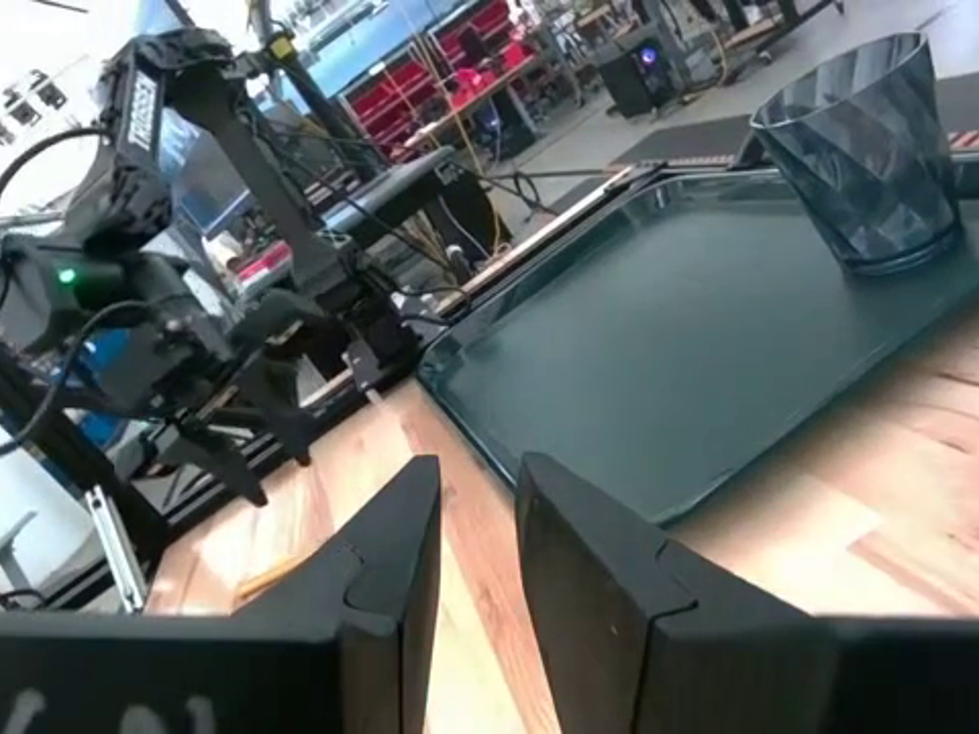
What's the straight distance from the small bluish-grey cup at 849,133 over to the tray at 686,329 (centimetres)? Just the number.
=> 16.6
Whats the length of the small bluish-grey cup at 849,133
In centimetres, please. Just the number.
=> 13.9
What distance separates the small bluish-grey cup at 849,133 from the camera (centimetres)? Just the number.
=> 36.5
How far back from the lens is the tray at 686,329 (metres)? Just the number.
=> 0.490
